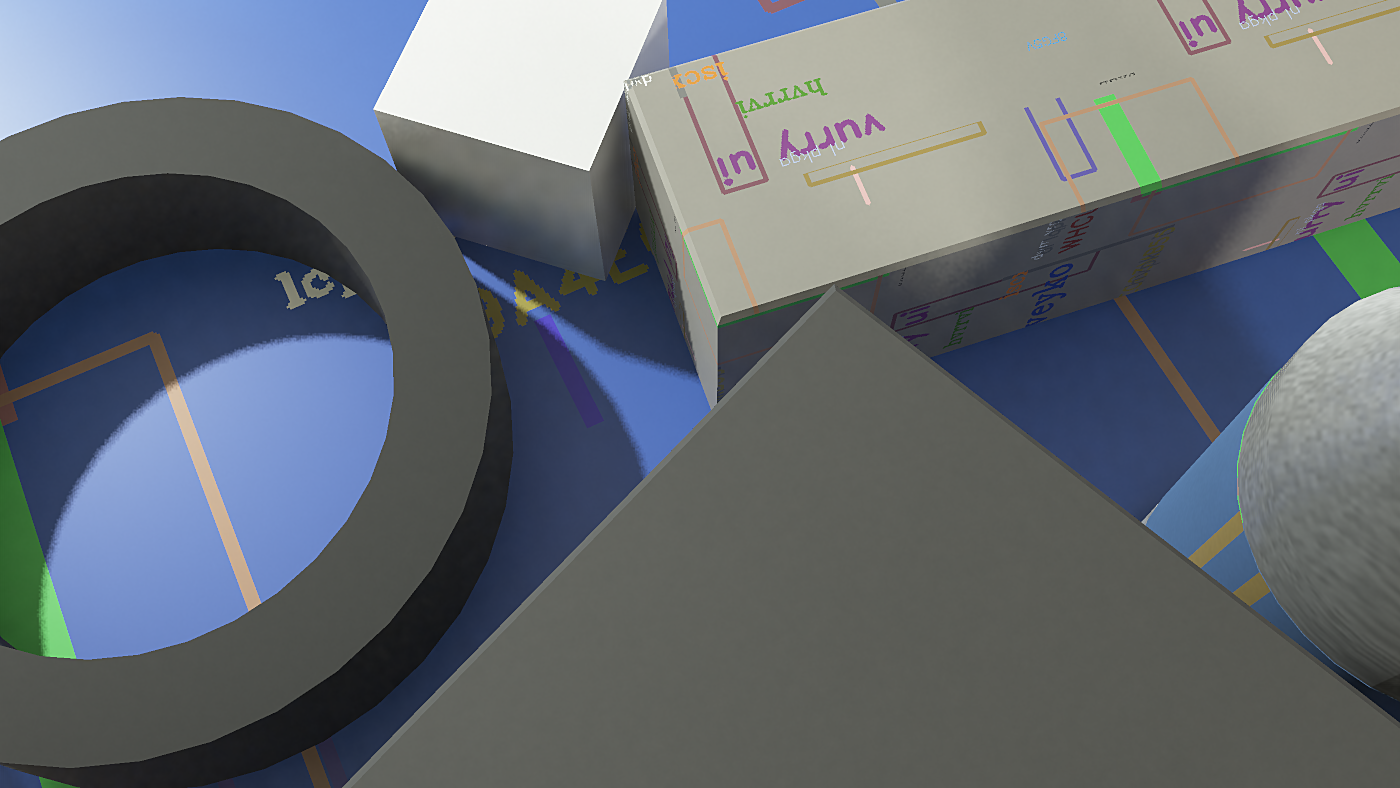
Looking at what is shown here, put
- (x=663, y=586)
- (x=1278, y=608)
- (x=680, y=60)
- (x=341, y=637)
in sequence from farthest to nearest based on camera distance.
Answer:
1. (x=680, y=60)
2. (x=341, y=637)
3. (x=1278, y=608)
4. (x=663, y=586)

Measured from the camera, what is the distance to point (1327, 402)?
0.146 meters

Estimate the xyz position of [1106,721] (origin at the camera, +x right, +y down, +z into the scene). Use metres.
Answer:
(0.035, 0.028, 0.120)

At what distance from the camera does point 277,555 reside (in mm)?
218

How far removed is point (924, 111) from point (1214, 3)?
49 mm

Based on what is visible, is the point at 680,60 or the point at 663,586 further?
the point at 680,60

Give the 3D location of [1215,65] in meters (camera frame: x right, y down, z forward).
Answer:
(0.076, -0.048, 0.206)

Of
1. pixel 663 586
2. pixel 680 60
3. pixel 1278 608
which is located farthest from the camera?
pixel 680 60

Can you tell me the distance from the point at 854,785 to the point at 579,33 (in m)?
0.134

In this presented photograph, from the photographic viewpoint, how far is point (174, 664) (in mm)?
187

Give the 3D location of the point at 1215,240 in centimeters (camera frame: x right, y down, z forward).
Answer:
(8.3, -2.5, 22.5)

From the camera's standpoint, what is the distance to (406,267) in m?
0.210

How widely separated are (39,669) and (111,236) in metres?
0.076

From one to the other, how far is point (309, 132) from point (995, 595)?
0.142m

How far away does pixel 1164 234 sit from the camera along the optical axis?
215 millimetres

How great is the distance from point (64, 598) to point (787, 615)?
0.459ft

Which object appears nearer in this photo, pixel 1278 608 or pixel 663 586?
pixel 663 586

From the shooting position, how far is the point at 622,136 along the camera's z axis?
218 mm

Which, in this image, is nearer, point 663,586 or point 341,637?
point 663,586

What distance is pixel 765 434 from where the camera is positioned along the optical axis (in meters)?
0.131

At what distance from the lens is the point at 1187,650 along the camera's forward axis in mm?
123

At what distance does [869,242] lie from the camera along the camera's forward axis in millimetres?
195

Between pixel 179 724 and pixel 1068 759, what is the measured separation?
0.392ft
